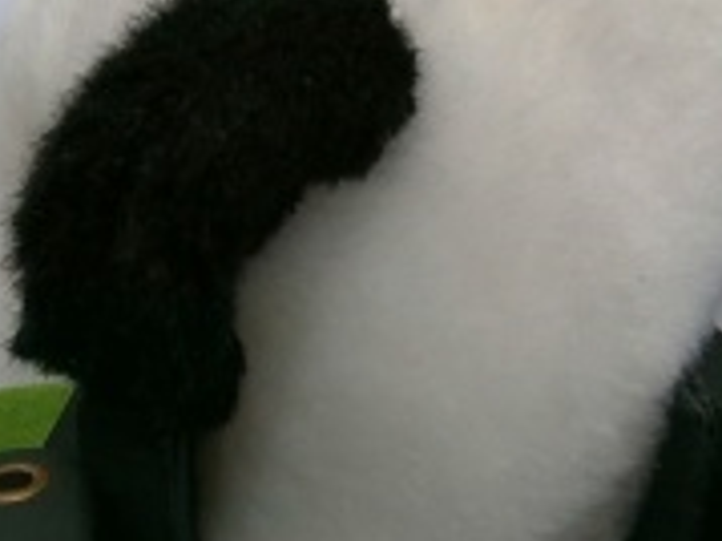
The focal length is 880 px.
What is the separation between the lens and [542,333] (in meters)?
0.076

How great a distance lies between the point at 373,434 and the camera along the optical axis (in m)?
0.078

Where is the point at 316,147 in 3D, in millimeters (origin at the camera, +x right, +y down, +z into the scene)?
(-4, -10, 73)

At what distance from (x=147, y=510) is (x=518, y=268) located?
0.039 m

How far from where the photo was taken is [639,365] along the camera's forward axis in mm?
77

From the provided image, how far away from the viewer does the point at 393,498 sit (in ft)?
0.257

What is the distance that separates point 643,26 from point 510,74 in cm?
1.2

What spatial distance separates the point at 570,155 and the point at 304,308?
0.026 meters

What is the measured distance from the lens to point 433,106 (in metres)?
0.076

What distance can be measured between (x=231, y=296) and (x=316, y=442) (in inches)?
0.60

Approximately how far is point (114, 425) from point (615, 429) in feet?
0.144

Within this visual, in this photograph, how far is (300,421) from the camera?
7.9 centimetres

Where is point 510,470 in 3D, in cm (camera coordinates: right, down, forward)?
(1.3, 1.7, 7.7)

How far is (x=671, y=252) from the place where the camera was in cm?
7.6

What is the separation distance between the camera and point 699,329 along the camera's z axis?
0.260 feet

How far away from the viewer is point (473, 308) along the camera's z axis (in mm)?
76

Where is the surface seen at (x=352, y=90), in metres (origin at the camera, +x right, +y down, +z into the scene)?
(-0.001, -0.015, 0.072)
